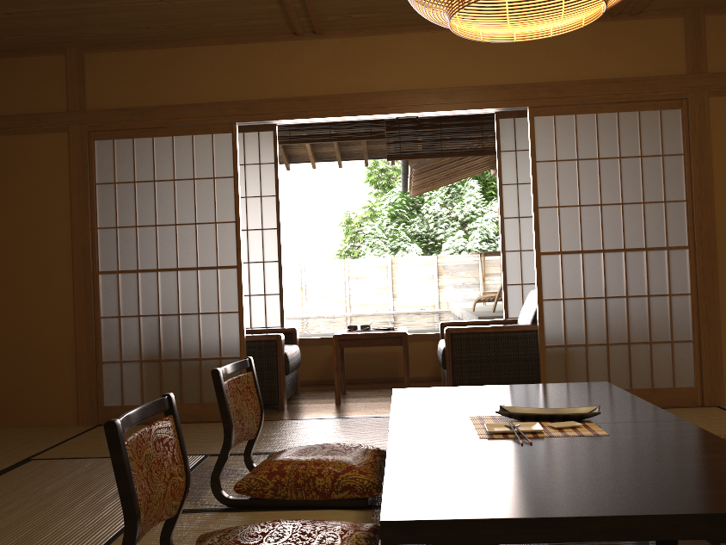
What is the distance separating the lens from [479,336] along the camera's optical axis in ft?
17.1

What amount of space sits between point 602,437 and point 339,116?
3.12 m

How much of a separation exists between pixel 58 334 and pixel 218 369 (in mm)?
2466

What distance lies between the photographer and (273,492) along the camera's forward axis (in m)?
2.93

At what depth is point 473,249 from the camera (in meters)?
16.6

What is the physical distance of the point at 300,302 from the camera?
41.8 ft

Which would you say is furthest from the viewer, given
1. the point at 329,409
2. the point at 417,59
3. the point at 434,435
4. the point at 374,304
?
the point at 374,304

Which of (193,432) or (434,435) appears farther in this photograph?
(193,432)

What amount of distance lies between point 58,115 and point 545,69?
10.5ft

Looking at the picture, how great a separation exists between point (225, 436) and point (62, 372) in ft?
8.12

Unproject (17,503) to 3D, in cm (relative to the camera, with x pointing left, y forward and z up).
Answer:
(145, 319, -96)

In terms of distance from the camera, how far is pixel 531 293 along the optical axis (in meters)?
5.80

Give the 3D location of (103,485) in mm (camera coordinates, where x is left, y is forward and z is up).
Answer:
(1166, 3427, -955)

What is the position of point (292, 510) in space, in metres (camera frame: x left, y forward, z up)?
(0.27, 2.93, -0.91)

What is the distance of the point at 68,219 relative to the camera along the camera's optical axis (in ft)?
16.5

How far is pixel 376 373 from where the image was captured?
658 centimetres

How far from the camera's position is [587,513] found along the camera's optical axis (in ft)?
5.28

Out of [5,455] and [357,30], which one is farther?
[357,30]

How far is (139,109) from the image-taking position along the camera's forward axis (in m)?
4.99

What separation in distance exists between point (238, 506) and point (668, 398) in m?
3.03

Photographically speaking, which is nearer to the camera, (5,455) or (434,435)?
(434,435)

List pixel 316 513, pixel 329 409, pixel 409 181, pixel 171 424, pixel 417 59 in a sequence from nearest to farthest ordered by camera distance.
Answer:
pixel 171 424 → pixel 316 513 → pixel 417 59 → pixel 329 409 → pixel 409 181

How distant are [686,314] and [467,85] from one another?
15.0ft
